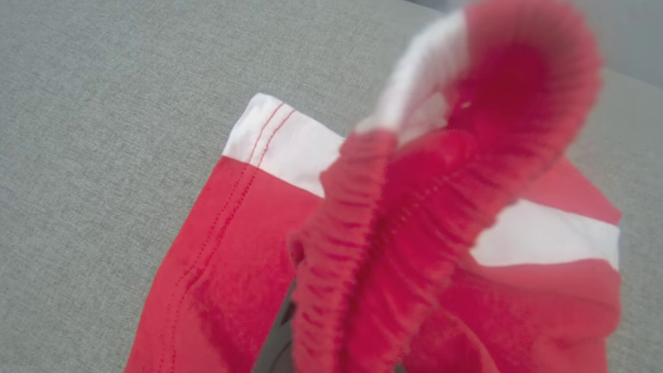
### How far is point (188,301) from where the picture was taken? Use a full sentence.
In camera coordinates, point (188,301) has a depth of 142mm.

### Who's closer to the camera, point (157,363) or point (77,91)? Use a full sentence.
Comparing point (157,363) with point (77,91), the nearer to the camera is point (157,363).

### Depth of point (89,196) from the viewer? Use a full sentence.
Seen from the camera, point (89,196) lies at a depth of 173mm.

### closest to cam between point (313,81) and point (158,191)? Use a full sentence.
When point (313,81) and point (158,191) are compared by distance to the camera, the closer is point (158,191).

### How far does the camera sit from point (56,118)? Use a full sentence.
The camera's distance to point (56,118) comes out to 194mm.

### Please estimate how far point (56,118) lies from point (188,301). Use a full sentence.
The straight-line distance between point (56,118) and point (188,301) is 143mm.

